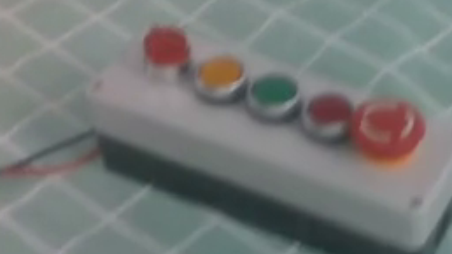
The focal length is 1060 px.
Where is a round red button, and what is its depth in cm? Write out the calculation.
Pixel: (388, 127)
Opposite edges: (351, 130), (424, 130)
Size in the image = 424 − 351 = 73 px
True size ≈ 3.8 cm
Distance = focal length × true size / size in the image = 1060 × 3.8 / 73 = 55.2 cm
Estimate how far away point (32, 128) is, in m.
0.649
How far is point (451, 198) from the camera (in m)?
0.572
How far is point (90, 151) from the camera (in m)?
0.636
